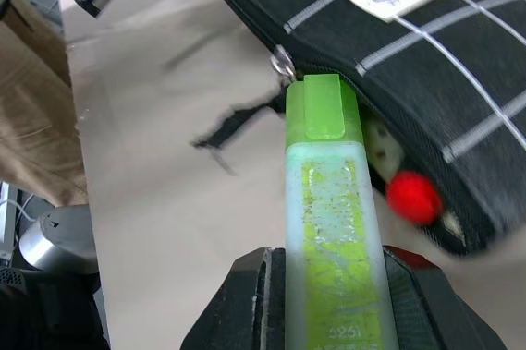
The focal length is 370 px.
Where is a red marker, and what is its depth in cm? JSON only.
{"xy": [411, 198], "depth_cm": 11.8}
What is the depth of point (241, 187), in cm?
19.1
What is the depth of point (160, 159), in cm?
22.0
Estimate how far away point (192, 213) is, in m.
0.193
